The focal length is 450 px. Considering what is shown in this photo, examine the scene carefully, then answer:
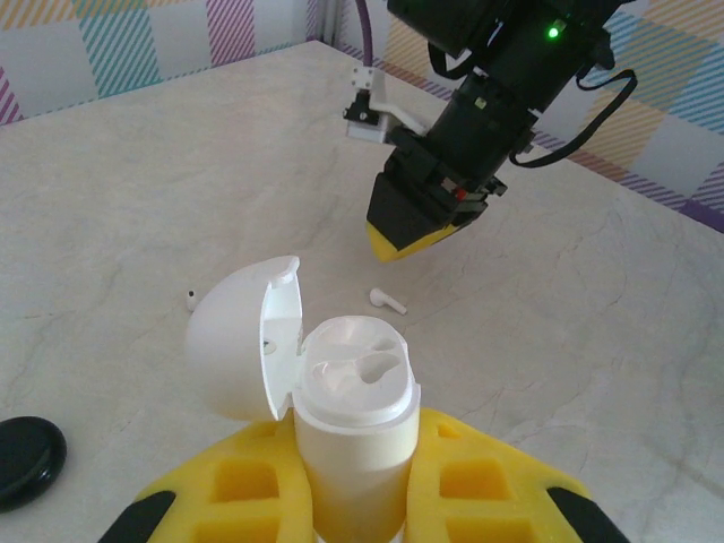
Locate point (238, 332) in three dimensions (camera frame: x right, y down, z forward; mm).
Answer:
(-17, 8, 63)

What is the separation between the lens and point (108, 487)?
0.245 metres

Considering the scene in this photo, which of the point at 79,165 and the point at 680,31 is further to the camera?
the point at 680,31

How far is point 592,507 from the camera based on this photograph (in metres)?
0.056

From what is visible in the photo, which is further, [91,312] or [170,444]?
[91,312]

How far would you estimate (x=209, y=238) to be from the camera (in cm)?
39.2

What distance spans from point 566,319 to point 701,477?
14.3 cm

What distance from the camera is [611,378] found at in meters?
0.353

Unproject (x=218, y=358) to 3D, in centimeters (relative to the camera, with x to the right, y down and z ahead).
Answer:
(-2.0, 1.2, 6.4)

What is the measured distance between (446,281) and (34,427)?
1.029ft

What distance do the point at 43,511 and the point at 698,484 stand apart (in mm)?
407

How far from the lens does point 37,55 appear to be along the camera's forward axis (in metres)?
0.470

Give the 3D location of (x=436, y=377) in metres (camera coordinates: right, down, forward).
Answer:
(0.060, 0.077, 0.329)

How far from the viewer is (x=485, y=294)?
1.302 ft

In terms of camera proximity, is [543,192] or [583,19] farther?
[543,192]

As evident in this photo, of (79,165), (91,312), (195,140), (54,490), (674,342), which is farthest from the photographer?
(195,140)

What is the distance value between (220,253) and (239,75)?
0.360 m

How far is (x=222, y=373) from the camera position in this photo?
0.209 ft

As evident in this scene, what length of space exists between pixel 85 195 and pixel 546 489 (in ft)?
1.486

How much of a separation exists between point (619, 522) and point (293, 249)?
1.013ft

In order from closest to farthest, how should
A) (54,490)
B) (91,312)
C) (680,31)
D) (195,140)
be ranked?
(54,490)
(91,312)
(195,140)
(680,31)

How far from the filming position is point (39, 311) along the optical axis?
1.030 ft

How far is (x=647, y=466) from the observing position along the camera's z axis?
1.001 ft
